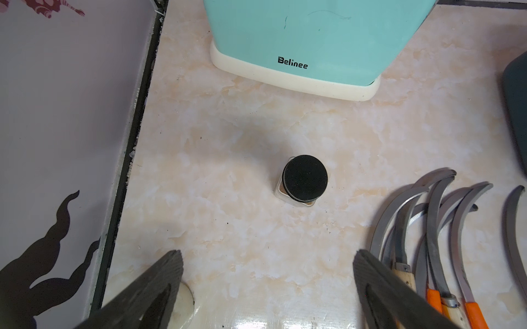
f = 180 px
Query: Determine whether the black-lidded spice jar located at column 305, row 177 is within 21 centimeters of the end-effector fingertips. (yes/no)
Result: yes
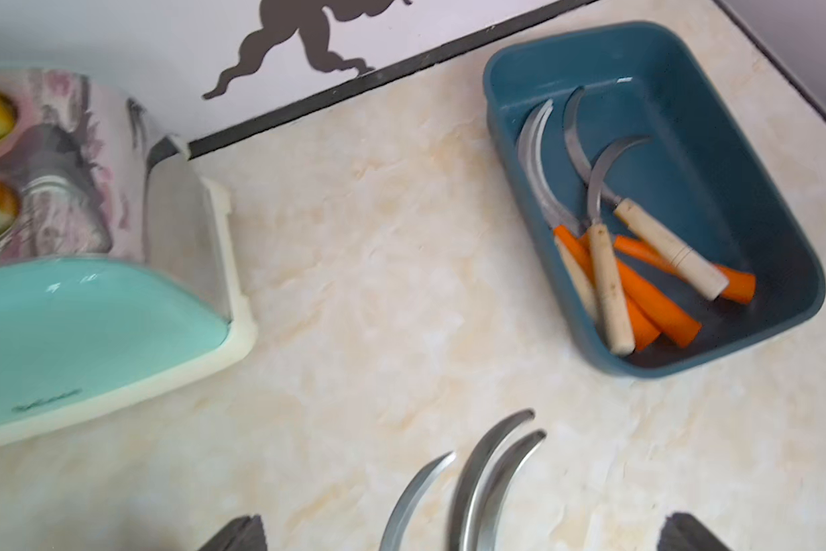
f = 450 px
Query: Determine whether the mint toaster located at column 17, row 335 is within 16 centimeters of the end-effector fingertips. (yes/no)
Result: no
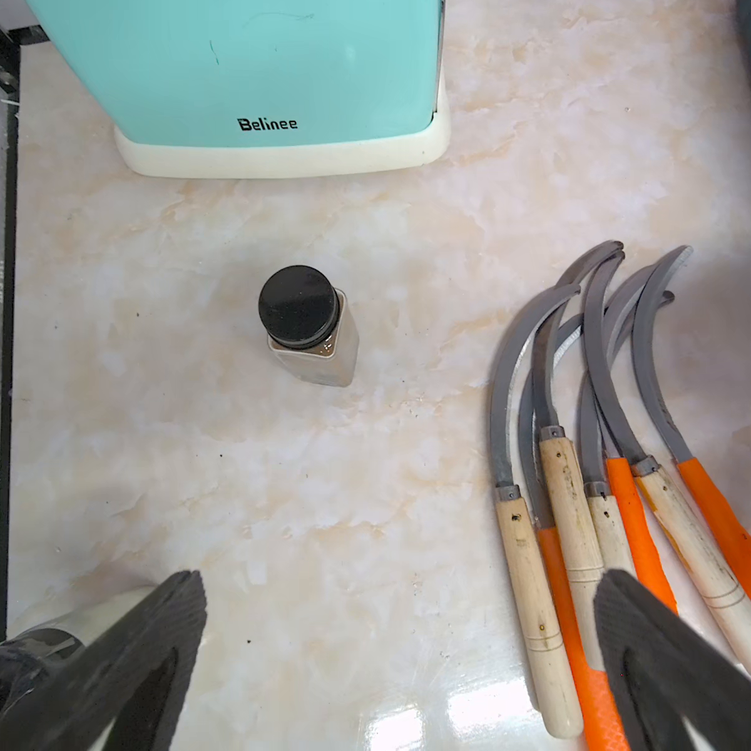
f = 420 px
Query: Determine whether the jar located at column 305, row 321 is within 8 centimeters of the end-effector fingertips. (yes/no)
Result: no
